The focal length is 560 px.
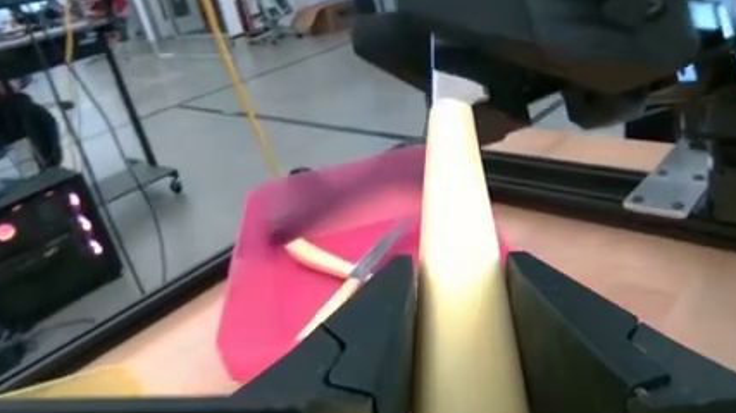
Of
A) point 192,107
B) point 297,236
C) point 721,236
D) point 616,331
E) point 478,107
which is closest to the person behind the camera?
point 616,331

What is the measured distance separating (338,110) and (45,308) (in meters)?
2.302

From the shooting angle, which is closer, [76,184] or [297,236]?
[297,236]

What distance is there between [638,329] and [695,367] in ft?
0.034

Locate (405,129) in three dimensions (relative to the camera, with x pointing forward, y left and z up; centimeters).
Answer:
(343.9, -24.0, 47.7)

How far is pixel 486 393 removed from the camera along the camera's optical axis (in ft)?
0.266

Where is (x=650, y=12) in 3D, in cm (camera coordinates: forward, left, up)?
(15.0, -8.0, 5.5)

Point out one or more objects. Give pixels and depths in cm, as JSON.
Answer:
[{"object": "metal blade", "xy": [455, 88], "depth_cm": 17.3}]

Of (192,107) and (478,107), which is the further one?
(192,107)

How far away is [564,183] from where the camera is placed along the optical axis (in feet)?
1.760

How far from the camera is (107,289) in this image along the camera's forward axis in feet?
8.189

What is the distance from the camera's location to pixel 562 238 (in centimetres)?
46.7

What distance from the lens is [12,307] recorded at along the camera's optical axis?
231.8 cm

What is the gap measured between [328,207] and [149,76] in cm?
539.5

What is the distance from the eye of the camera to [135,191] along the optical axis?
3398 mm

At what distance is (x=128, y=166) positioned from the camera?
344.2cm

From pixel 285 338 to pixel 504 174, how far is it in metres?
0.297

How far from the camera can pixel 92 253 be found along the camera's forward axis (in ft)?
8.231
